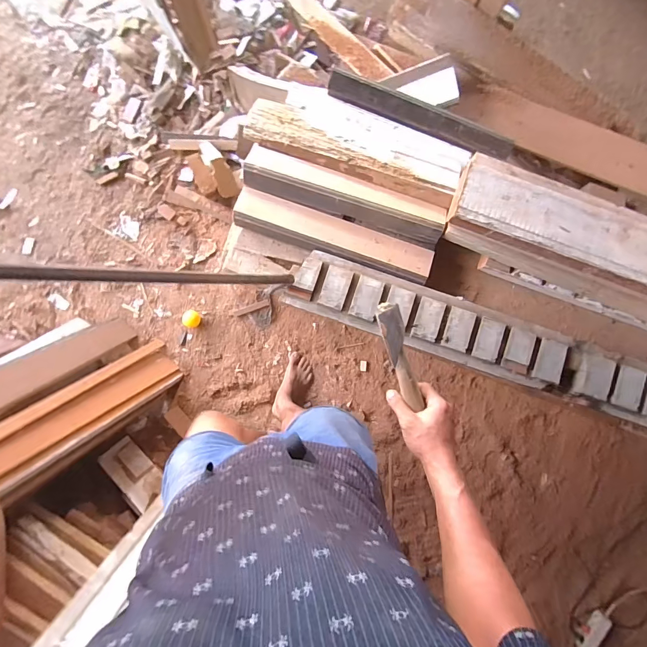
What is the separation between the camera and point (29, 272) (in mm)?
416

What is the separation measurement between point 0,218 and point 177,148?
74.2 centimetres

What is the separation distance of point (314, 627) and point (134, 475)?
1.381 m

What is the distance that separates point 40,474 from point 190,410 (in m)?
0.555

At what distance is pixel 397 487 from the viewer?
1433 mm

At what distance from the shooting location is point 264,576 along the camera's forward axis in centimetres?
27.9

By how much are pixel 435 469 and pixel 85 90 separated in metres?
1.814

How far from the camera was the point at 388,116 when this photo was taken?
2.767ft

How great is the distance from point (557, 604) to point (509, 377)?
4.167 feet

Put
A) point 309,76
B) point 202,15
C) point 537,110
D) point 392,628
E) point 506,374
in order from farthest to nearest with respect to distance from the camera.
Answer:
point 309,76
point 202,15
point 537,110
point 506,374
point 392,628

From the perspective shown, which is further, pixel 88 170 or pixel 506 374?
pixel 88 170

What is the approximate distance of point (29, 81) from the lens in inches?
56.77

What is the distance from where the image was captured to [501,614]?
389 millimetres

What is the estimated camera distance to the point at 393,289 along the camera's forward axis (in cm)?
77.3

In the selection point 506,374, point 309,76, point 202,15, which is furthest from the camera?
point 309,76

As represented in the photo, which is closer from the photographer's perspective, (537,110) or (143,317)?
(537,110)

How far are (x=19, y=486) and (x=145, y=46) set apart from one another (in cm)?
151.5

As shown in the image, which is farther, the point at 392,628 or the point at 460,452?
the point at 460,452

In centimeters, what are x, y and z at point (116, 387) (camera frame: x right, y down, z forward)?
(-64.9, 20.0, 113.8)

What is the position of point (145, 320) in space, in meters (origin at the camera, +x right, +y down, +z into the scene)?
(-0.696, -0.010, 1.421)

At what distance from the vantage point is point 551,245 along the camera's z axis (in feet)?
2.100

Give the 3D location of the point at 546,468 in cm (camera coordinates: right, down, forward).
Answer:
(88.8, 57.6, 144.7)

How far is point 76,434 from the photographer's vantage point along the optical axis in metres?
0.969
